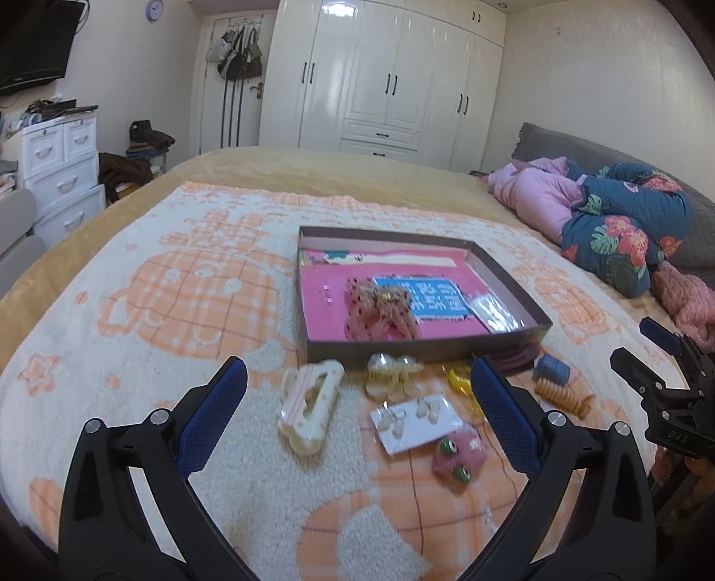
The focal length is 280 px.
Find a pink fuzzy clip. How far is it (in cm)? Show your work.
Pixel: (378, 309)
Opposite edges: (350, 309), (411, 310)
Span in the image = sqrt((411 - 350)**2 + (310 - 309)**2) = 61 px
Real span ~ 6.3 cm
Distance = focal length * real span / span in the image = 280 * 6.3 / 61 = 28.9 cm
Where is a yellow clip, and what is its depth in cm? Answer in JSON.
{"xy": [460, 384], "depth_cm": 22.6}
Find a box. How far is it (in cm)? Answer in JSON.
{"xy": [331, 255], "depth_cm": 40.4}
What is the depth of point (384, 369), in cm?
21.0
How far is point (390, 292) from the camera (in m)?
0.30
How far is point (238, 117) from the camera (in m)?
2.50
